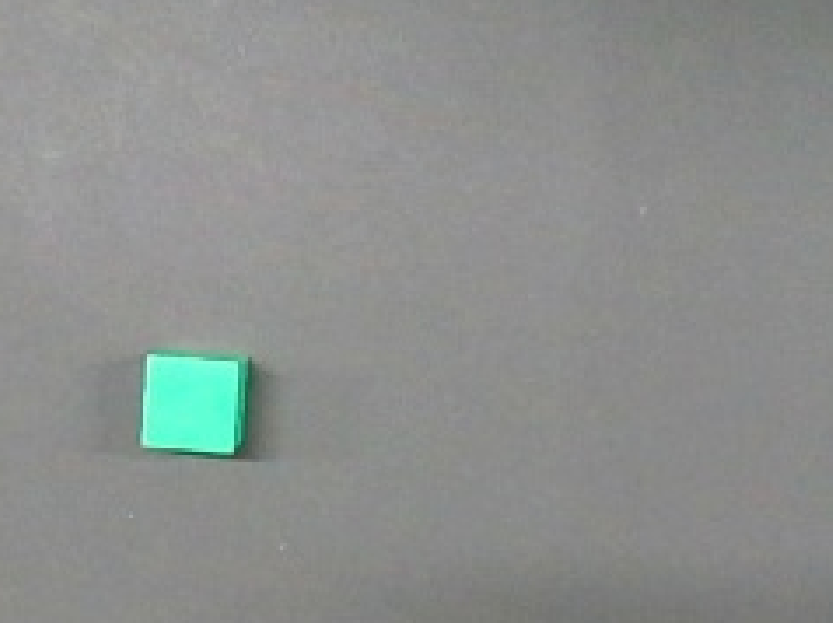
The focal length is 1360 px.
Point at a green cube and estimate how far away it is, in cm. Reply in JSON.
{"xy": [194, 393], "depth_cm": 52.9}
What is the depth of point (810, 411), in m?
0.55
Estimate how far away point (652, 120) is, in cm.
52.9
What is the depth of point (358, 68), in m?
0.53
